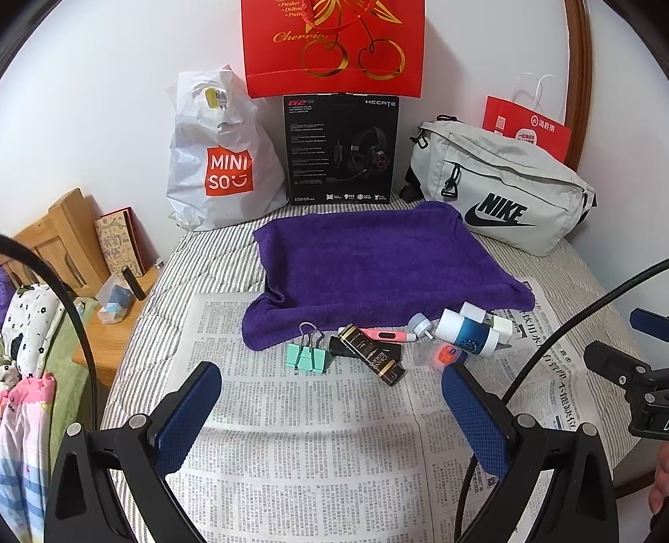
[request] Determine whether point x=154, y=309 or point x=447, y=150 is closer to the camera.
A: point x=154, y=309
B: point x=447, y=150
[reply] A
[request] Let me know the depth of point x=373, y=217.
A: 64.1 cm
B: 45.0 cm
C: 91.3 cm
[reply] B
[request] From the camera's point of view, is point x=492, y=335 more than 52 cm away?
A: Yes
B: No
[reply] B
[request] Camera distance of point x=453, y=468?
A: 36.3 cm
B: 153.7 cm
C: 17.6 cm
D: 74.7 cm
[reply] C
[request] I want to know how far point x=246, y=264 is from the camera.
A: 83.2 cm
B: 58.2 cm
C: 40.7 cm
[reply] C
